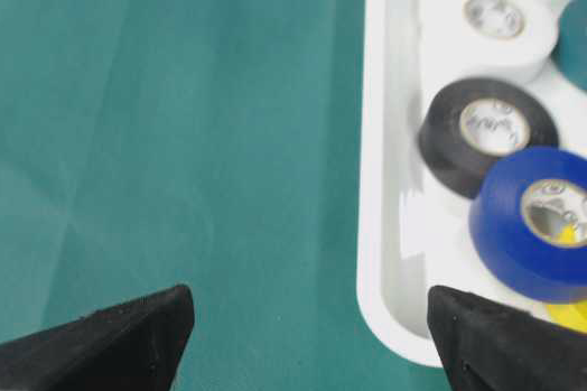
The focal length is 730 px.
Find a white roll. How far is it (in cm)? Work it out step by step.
Pixel: (503, 39)
Endpoints: (424, 42), (556, 42)
Size in pixels = 556 − 424 = 132 px
True size ≈ 7.5 cm
Depth = focal length × true size ÷ size in pixels = 730 × 7.5 ÷ 132 = 41.5 cm
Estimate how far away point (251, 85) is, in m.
0.393
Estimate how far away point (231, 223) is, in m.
0.350
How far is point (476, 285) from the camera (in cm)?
35.3
